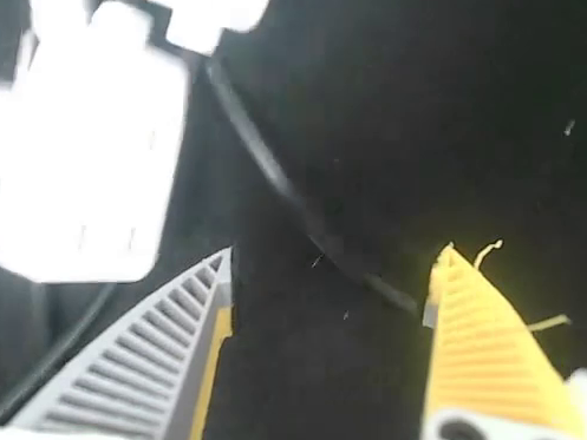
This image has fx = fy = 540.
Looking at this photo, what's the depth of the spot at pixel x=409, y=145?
The spot at pixel x=409, y=145 has a depth from the camera of 139 millimeters.
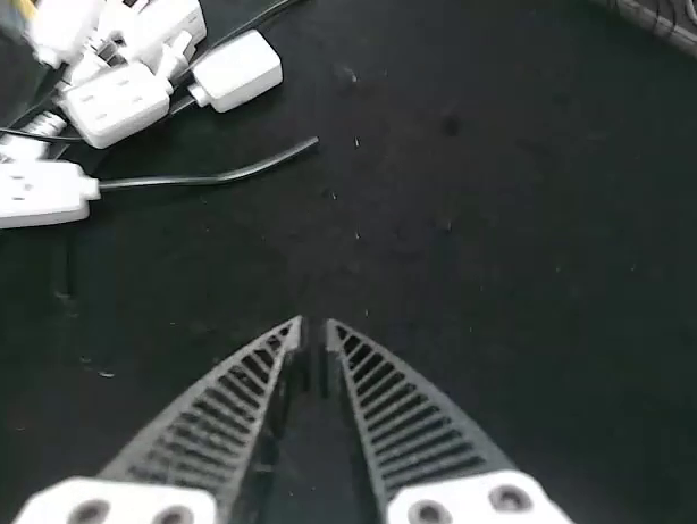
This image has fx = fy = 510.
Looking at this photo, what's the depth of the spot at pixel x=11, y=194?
The spot at pixel x=11, y=194 has a depth from the camera of 262 millimeters.
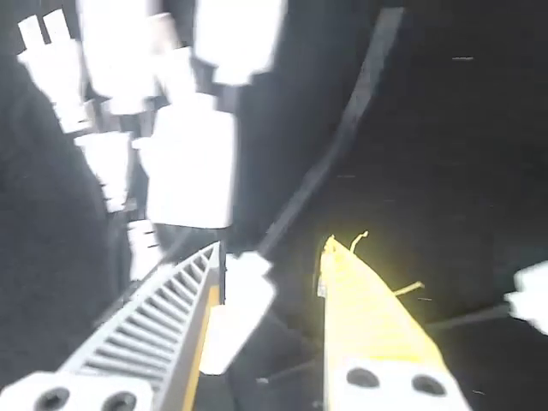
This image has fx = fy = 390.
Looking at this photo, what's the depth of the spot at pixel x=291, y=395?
The spot at pixel x=291, y=395 has a depth from the camera of 205 millimeters.
